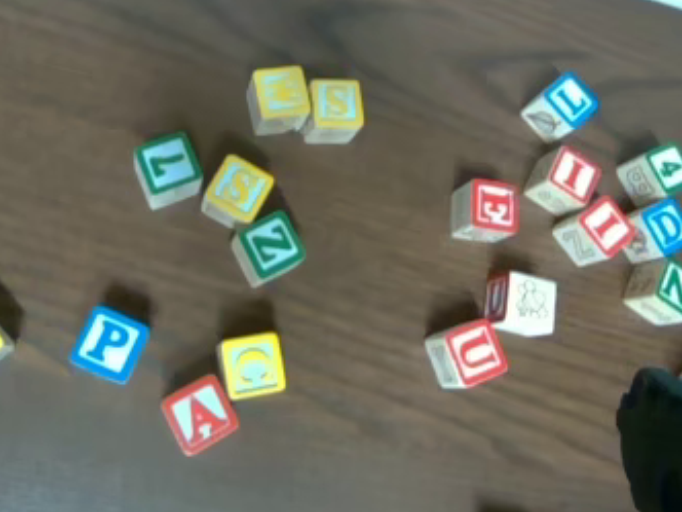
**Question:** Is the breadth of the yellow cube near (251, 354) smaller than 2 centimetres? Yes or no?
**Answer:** no

